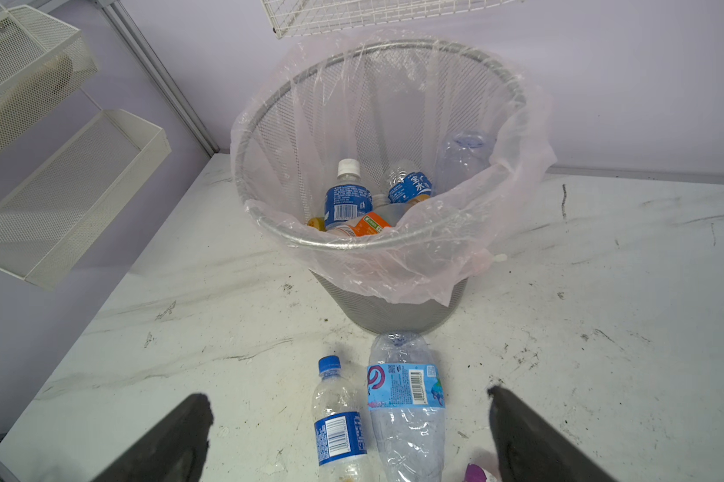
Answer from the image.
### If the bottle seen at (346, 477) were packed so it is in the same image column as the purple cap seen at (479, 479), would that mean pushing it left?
no

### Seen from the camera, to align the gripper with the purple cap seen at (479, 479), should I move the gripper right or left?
right

